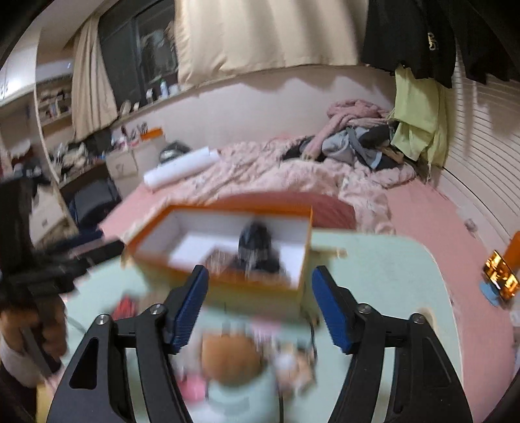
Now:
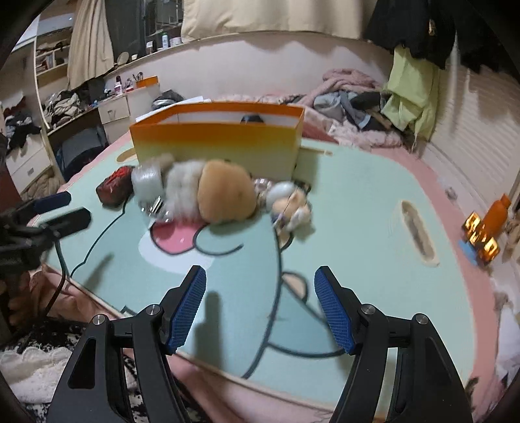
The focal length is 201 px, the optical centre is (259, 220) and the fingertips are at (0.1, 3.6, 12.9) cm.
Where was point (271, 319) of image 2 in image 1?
out of view
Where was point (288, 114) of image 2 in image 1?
[296, 214]
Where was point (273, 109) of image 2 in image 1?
[278, 210]
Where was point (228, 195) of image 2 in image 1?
[230, 369]
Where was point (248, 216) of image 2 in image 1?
[253, 376]
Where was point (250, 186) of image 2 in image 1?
[252, 352]
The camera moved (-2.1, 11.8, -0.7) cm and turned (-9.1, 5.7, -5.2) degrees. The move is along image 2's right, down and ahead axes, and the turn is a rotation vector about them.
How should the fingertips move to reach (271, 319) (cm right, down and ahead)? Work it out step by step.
Same point in image 1: out of view, so can't triangulate
Depth by eye ≈ 11.7 cm
Right of the camera ≈ 0.7 cm
Down from the camera ≈ 6.3 cm
From the fingertips = (right, down, depth) - fingertips = (0.7, 6.3, 11.7) - (0.1, 3.6, 12.9) = (0.6, 2.7, -1.2) cm
Would the fingertips close on that exact spot? no
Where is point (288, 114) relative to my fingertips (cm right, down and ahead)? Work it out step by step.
Same point in image 1: (296, 214)
Lens distortion: too large to triangulate
Depth by eye ≈ 28.7 cm
Right of the camera ≈ 4.5 cm
Down from the camera ≈ -16.8 cm
From the fingertips = (right, down, depth) - fingertips = (4.5, -16.8, 28.7) - (0.1, 3.6, 12.9) = (4.4, -20.4, 15.8) cm
Would the fingertips close on that exact spot? no
